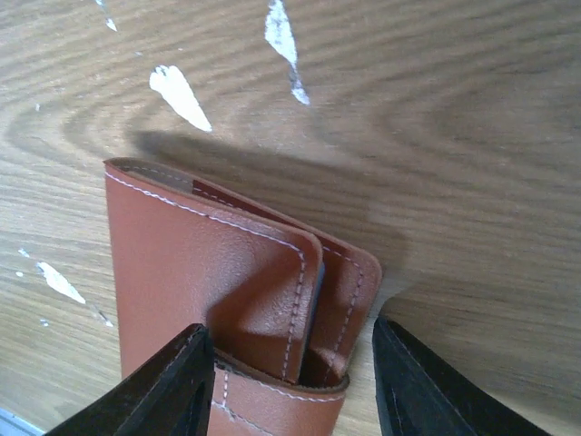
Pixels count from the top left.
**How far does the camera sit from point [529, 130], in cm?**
Around 6.5 cm.

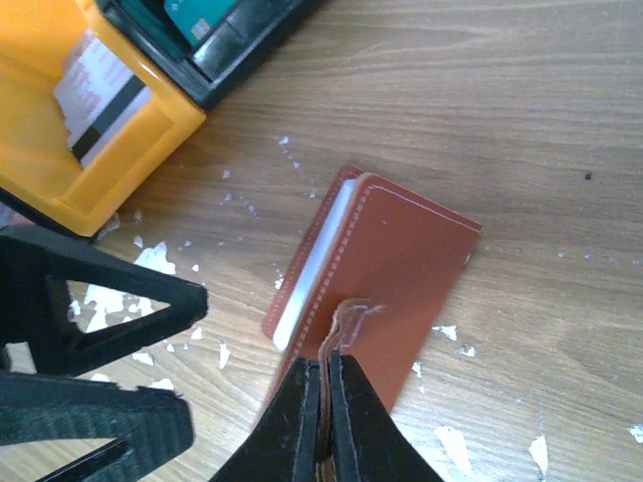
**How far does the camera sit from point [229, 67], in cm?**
Around 21.8 cm.

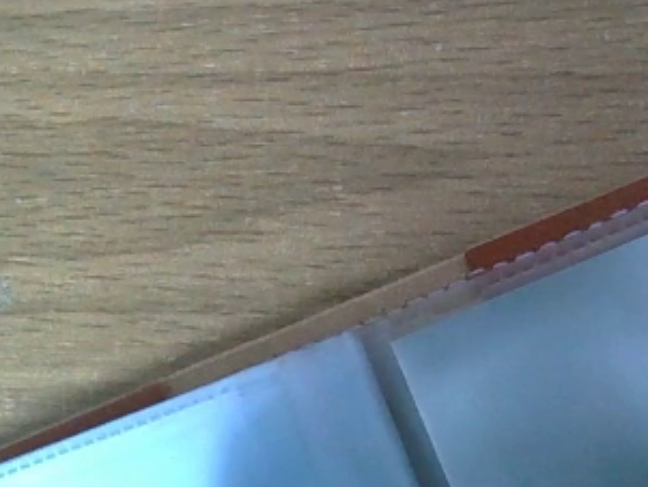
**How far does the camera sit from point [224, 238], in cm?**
Around 11.7 cm.

